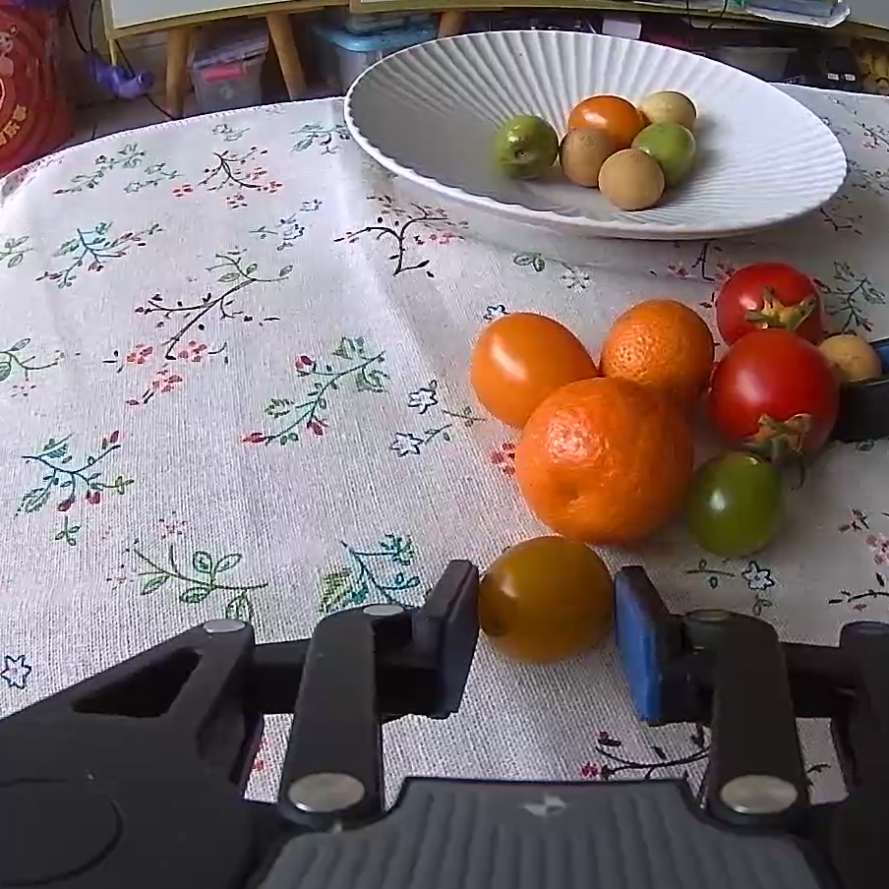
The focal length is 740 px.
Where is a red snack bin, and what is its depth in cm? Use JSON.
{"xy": [2, 82], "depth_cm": 84.7}
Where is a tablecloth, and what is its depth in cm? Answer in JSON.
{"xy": [174, 377], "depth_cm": 21.2}
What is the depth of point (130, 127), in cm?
100.9
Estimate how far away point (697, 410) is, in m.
0.212
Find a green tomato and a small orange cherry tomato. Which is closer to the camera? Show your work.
Green tomato: pixel (735, 504), depth ≈ 17.2 cm
Small orange cherry tomato: pixel (545, 600), depth ≈ 14.1 cm
Depths: 14.1 < 17.2
Closer: small orange cherry tomato
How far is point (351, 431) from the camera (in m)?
0.204
